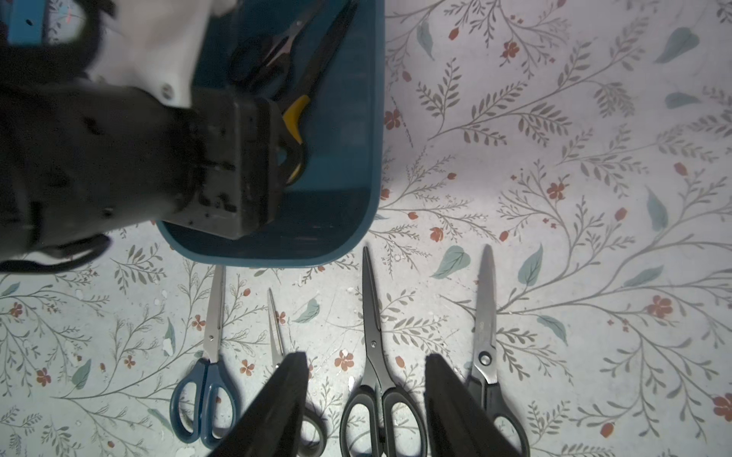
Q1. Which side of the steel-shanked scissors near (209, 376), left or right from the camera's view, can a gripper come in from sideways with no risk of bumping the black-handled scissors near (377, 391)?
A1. left

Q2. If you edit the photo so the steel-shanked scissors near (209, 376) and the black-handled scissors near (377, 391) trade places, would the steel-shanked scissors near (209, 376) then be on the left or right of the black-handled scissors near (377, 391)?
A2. right

